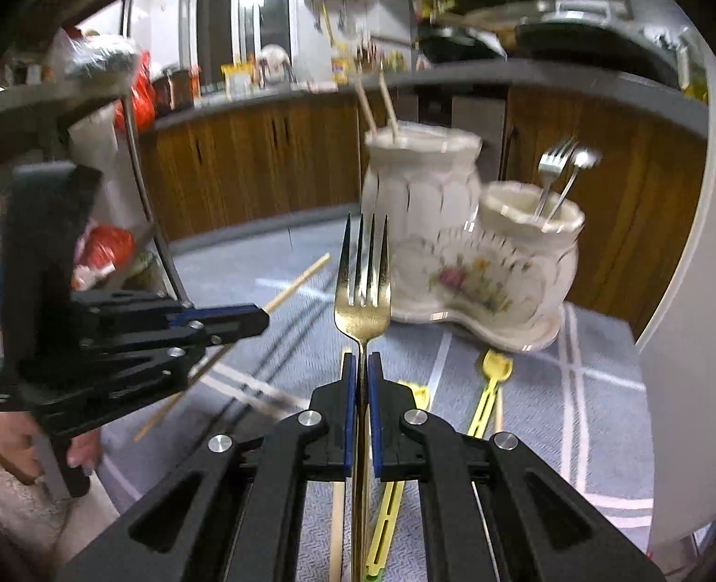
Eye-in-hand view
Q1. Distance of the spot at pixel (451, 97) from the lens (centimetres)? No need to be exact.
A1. 59 centimetres

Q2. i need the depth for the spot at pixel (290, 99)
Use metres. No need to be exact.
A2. 1.18 metres

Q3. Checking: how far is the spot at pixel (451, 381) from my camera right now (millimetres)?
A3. 203 millimetres

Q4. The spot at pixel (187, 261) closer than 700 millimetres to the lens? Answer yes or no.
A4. no

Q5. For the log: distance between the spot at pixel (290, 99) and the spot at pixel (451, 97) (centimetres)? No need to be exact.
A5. 94 centimetres

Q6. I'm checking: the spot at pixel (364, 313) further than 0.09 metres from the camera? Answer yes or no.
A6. yes

